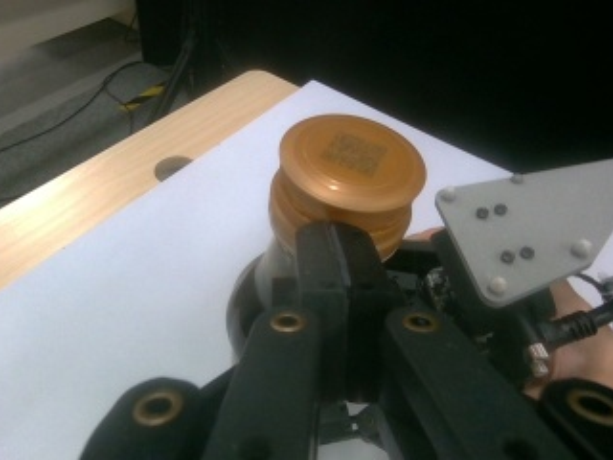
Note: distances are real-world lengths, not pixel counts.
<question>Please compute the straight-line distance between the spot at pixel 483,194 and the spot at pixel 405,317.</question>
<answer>10.9 cm</answer>
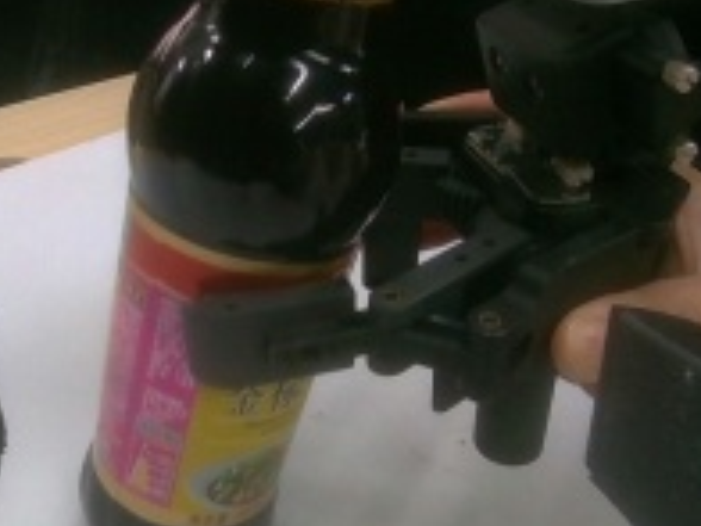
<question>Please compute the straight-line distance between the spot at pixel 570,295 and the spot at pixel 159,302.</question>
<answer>9.5 cm</answer>
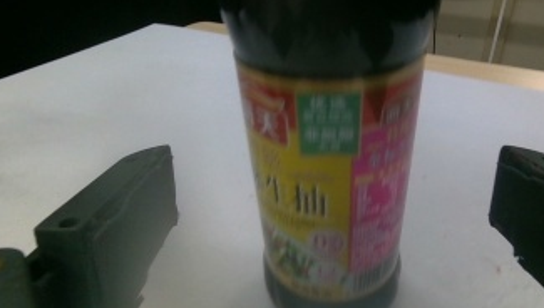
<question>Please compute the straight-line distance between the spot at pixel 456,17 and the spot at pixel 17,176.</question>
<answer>148.3 cm</answer>
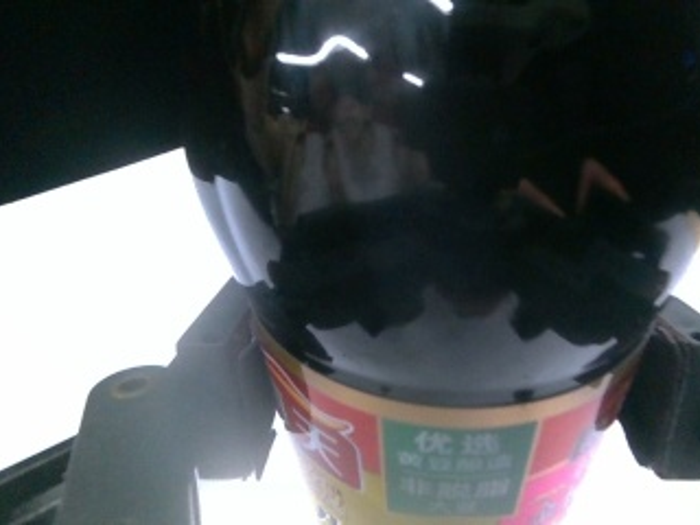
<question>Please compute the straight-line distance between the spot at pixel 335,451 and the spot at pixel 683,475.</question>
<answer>5.5 cm</answer>
